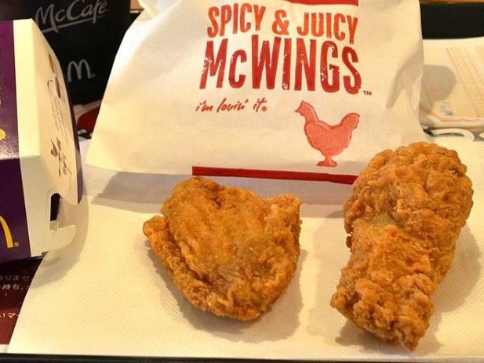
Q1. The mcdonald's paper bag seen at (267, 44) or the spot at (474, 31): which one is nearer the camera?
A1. The mcdonald's paper bag seen at (267, 44).

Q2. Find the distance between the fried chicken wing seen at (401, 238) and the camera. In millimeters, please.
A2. 440 mm.

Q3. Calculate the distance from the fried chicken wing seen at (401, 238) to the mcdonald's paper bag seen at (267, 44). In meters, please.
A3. 0.112 m.

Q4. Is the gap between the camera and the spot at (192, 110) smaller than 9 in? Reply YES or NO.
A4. NO.

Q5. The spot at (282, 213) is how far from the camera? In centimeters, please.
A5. 45.6 cm.

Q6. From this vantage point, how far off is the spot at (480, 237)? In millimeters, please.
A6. 466 mm.

